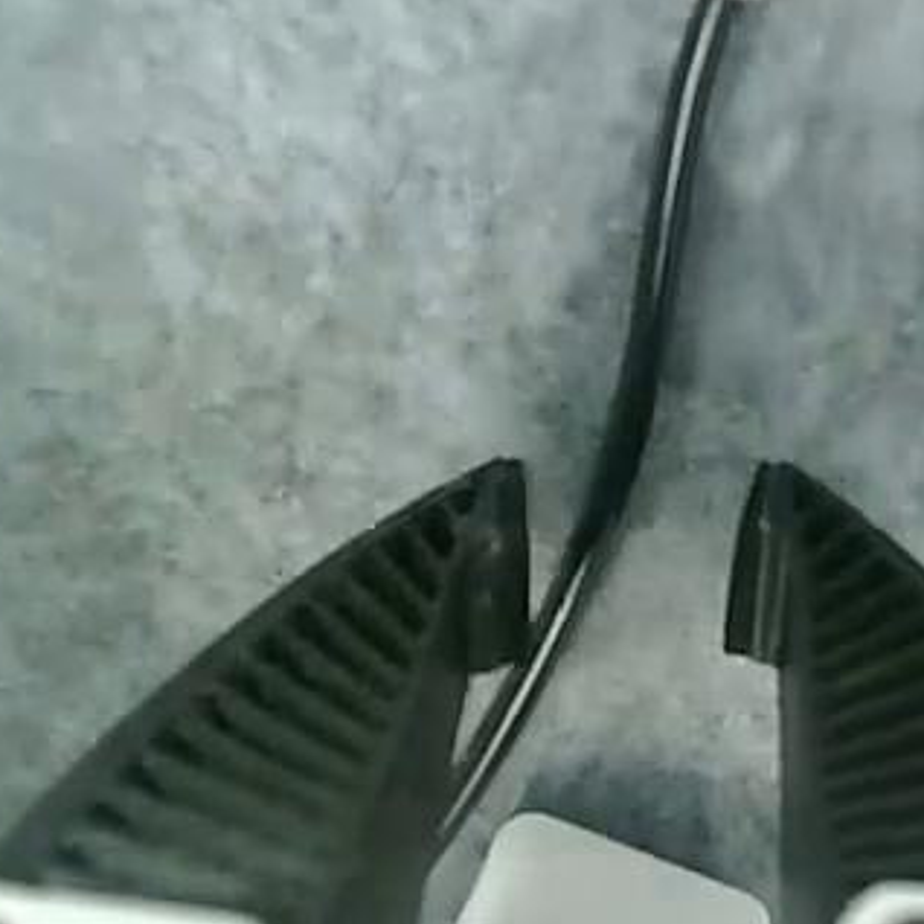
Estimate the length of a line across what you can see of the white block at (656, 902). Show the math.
Real span ~ 3.0 cm
Endpoints: (469, 902), (759, 902)
Span in the image = 759 - 469 = 290 px
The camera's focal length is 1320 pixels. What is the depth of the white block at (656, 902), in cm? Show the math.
Depth = focal length * real span / span in the image = 1320 * 3.0 / 290 = 13.7 cm
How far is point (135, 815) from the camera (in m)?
0.08
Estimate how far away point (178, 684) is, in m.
0.10
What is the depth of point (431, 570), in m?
0.11
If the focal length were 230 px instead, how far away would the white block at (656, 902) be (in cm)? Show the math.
Depth = focal length * real span / span in the image = 230 * 3.0 / 290 = 2.4 cm
